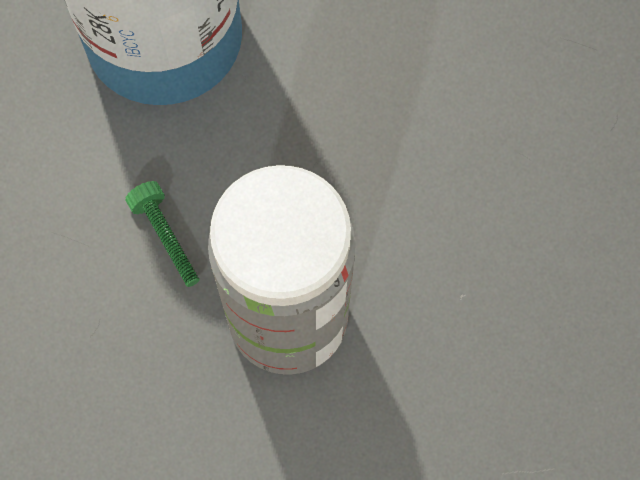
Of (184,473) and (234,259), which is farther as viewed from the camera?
(184,473)

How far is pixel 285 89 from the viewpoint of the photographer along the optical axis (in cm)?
62.9

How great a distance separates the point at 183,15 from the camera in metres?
0.545

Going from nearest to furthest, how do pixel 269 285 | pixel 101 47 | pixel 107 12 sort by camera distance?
pixel 269 285 < pixel 107 12 < pixel 101 47

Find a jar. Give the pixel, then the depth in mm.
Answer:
(283, 267), 449 mm

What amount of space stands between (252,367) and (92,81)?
0.184 meters

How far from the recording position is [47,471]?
0.563 meters

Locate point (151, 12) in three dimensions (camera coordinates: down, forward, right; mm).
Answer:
(-106, 532, -78)

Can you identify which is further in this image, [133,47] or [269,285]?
[133,47]

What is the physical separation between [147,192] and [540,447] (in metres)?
0.236

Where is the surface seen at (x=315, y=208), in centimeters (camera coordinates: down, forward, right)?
(-1.3, 45.7, -0.2)

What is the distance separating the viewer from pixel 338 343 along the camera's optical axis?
56.8 cm

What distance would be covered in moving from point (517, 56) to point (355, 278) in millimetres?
157

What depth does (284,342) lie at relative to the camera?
50.7 cm

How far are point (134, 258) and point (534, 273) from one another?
0.208 metres

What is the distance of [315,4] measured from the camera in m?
0.646

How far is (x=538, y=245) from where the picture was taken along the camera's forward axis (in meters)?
0.601

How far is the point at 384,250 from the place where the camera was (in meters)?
0.600
